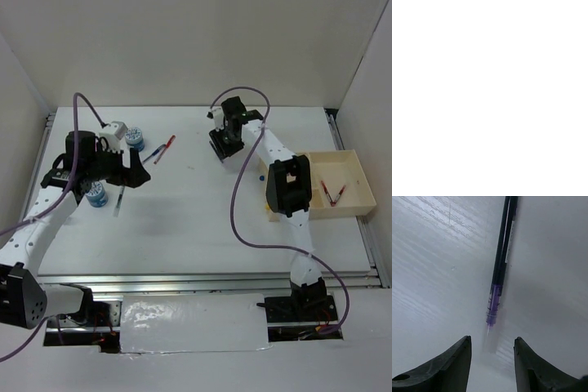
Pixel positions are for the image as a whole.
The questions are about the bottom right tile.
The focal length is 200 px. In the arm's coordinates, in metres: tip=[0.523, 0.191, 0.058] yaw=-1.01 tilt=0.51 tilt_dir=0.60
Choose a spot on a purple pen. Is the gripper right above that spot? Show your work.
Purple pen: pixel (500, 270)
Spot straight below the gripper: (494, 324)
Error right in the image ≈ 0.006 m
Error up in the image ≈ 0.047 m
Image right, in the arm's axes = (cos(yaw), sin(yaw)) = (cos(-1.01), sin(-1.01)) = (0.532, -0.847)
Image up, in the arm's axes = (-sin(yaw), cos(yaw)) = (0.847, 0.532)
Move = error right × image right + error up × image up = 0.006 × (0.532, -0.847) + 0.047 × (0.847, 0.532) = (0.043, 0.020) m
New position = tip + move = (0.523, 0.191) + (0.043, 0.020) = (0.566, 0.211) m
Distance to move = √(0.043² + 0.020²) = 0.047 m
Lined up (within 0.02 m)? 0.047 ≥ 0.02, so no
